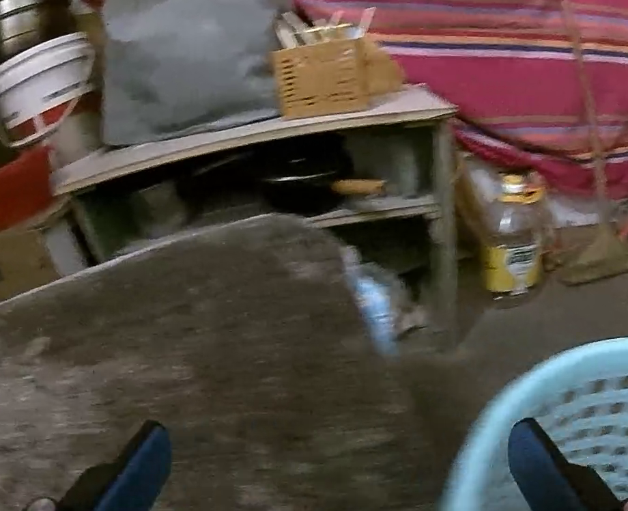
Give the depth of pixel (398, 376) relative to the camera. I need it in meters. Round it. 0.27
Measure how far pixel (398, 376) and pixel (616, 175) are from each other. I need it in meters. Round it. 1.29
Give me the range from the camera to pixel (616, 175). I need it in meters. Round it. 1.10
